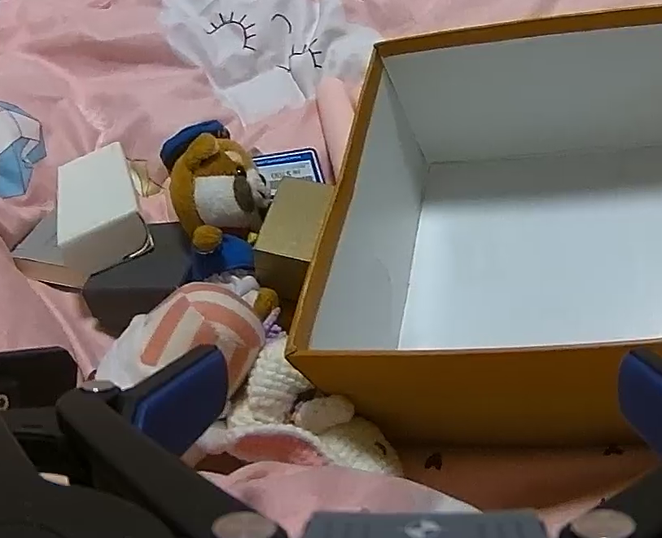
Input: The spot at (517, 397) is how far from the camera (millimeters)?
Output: Approximately 249 millimeters.
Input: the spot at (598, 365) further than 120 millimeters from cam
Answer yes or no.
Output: Yes.
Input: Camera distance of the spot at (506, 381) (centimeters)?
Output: Approximately 23.8 centimeters.
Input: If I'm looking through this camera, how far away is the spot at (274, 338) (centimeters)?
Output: Approximately 30.2 centimeters.
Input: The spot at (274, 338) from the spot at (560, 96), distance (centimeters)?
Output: Approximately 23.5 centimeters.
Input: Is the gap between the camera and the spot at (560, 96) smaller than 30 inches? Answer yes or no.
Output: Yes.
